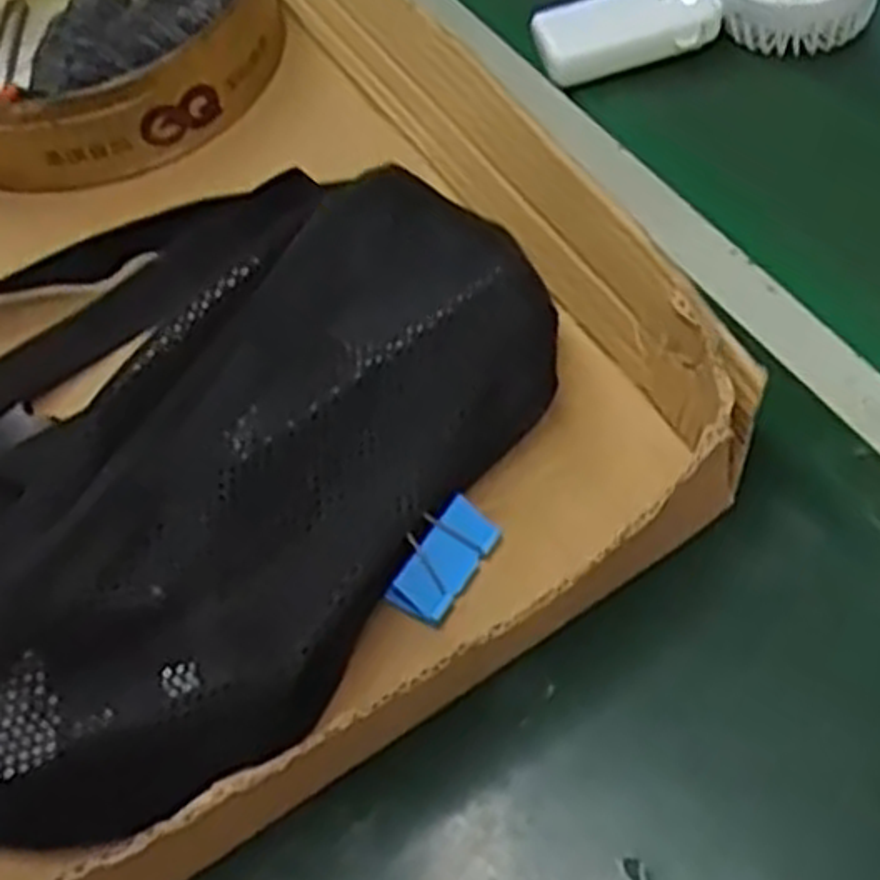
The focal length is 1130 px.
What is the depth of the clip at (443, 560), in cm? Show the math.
Edge pixels: (477, 508), (403, 613)
Real size ≈ 4.5 cm
Size in the image = √((477 - 403)² + (613 - 508)²) = 128 px
Depth = focal length · real size / size in the image = 1130 · 4.5 / 128 = 39.7 cm
